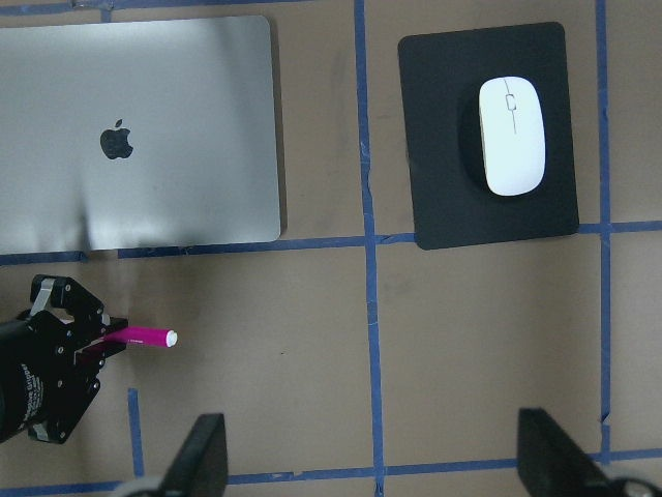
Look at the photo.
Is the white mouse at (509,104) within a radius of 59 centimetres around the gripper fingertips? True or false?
true
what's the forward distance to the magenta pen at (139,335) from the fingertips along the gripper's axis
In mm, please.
around 260 millimetres
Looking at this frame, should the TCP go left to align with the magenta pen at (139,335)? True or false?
true
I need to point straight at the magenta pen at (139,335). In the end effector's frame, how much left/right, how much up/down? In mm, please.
186 millimetres to the left, 46 millimetres down
